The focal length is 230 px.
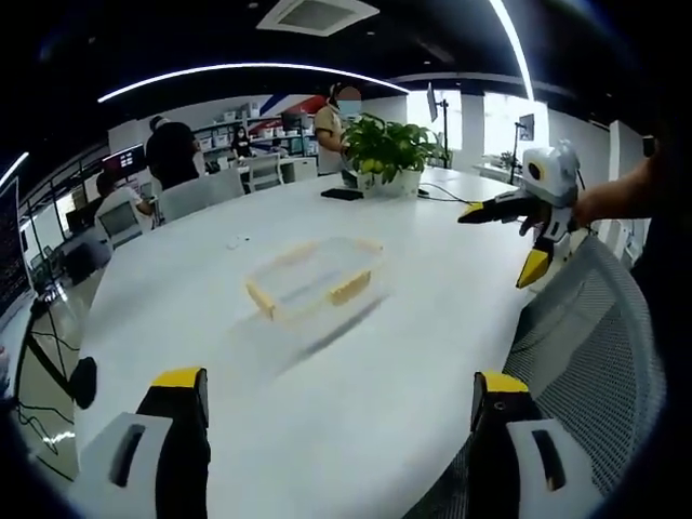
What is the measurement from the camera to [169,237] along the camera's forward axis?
63.9cm

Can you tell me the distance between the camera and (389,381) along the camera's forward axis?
0.713 ft

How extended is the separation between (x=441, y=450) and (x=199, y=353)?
30.3cm

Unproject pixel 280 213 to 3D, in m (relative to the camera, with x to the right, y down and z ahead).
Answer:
(-0.202, -0.175, 0.711)

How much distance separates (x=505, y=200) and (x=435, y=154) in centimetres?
59.1

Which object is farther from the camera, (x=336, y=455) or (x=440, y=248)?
(x=440, y=248)

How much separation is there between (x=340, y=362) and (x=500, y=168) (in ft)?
13.817

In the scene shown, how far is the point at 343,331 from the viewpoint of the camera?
283 millimetres

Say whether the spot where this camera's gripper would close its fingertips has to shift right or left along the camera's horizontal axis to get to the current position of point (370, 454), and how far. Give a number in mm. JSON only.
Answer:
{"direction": "right", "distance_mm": 27}

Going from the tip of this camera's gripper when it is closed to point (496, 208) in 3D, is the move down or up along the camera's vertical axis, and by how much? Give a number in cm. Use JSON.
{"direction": "up", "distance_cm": 13.3}

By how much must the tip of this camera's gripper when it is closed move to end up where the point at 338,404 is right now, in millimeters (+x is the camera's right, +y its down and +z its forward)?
(-1, 85, 72)

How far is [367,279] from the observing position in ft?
0.895

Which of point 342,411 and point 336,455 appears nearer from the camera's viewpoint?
point 336,455

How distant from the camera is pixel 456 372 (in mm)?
215

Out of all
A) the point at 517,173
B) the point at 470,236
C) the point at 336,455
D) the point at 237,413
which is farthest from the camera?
the point at 517,173

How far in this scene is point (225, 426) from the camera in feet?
0.544

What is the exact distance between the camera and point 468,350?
0.238 meters

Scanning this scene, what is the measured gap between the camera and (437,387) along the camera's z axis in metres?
0.203

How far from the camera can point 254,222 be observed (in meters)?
0.660

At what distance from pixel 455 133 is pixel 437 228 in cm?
545.1

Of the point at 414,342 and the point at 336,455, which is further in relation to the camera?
the point at 414,342

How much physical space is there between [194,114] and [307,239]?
623.6 cm

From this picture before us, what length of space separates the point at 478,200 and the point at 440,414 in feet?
3.001

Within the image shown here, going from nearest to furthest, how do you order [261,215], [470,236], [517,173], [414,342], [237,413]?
[237,413], [414,342], [470,236], [261,215], [517,173]

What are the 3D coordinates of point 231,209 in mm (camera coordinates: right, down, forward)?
(-450, -236, 830)

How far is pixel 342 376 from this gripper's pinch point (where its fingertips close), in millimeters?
122

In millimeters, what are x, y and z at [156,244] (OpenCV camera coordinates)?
(-645, -78, 593)
